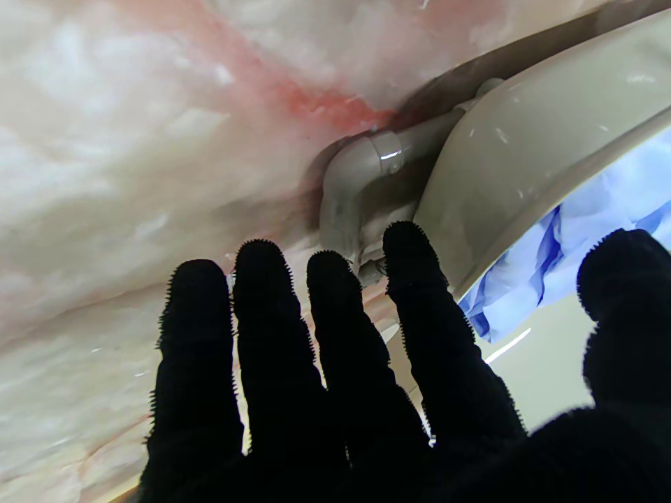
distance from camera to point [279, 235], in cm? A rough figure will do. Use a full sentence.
The depth of point [279, 235] is 18 centimetres.
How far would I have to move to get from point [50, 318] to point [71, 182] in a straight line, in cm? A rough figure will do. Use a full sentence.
The estimated distance from point [71, 182] to point [50, 318] is 7 centimetres.
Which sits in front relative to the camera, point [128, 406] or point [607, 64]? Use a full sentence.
Between point [607, 64] and point [128, 406], the nearer to the camera turns out to be point [607, 64].
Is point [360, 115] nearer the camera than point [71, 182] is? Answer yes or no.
No.
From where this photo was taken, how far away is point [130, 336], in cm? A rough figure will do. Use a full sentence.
Along the camera's viewing axis, point [130, 336] is 19 centimetres out.
